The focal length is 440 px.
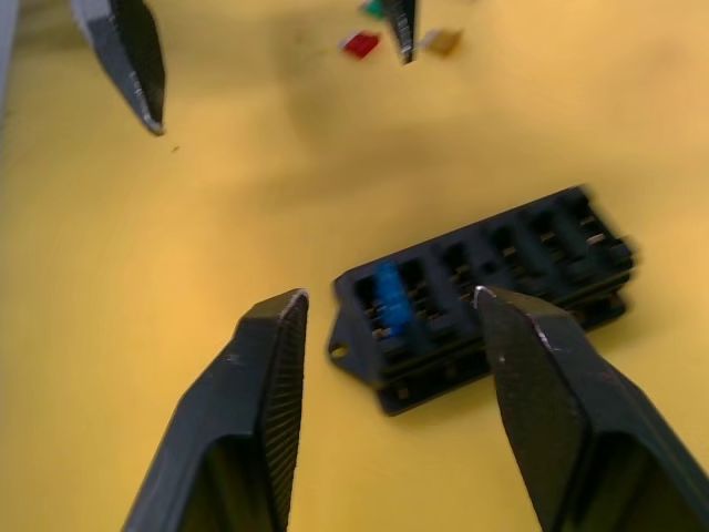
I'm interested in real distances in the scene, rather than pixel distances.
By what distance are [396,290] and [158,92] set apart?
9.3 cm

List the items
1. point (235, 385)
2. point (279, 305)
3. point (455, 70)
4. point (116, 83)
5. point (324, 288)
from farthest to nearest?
point (455, 70) → point (324, 288) → point (116, 83) → point (279, 305) → point (235, 385)

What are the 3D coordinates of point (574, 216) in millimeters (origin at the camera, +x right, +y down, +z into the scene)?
(74, -17, 144)

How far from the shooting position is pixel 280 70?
0.219m

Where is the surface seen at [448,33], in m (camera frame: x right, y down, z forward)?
(0.049, -0.121, 0.225)

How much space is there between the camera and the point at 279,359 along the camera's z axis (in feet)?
0.228

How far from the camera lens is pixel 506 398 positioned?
0.086 metres

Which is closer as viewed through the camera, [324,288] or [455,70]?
[324,288]

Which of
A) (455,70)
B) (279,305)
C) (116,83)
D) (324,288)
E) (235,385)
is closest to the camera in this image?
(235,385)

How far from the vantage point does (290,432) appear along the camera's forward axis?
0.243ft

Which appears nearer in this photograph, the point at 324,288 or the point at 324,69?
the point at 324,288

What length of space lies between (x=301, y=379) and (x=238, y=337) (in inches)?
0.79

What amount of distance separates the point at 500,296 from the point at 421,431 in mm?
62

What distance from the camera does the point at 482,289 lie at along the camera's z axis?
9.9 centimetres

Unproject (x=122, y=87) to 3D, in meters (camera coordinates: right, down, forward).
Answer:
(-0.065, -0.050, 0.121)

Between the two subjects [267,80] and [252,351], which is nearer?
[252,351]

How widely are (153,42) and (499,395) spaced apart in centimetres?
14.0

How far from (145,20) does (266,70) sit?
3.68 inches

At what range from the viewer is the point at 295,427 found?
0.078 m

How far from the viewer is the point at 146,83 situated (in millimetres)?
125

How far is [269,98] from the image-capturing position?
0.688 feet

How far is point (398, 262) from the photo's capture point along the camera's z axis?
13.7cm

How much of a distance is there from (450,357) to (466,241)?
1.49 inches
